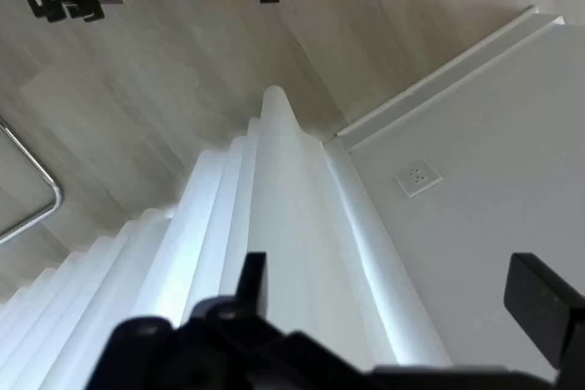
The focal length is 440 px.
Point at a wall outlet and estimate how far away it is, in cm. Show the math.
Position in the image: (419, 177)
Edges: (401, 188), (432, 168)
Span in pixels = √((432 − 401)² + (188 − 168)²) = 37 px
Real span ≈ 6.7 cm
Depth = focal length × real span / span in pixels = 440 × 6.7 / 37 = 79.7 cm
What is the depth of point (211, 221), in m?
0.830
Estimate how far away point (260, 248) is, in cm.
46.6
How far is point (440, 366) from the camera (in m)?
0.486
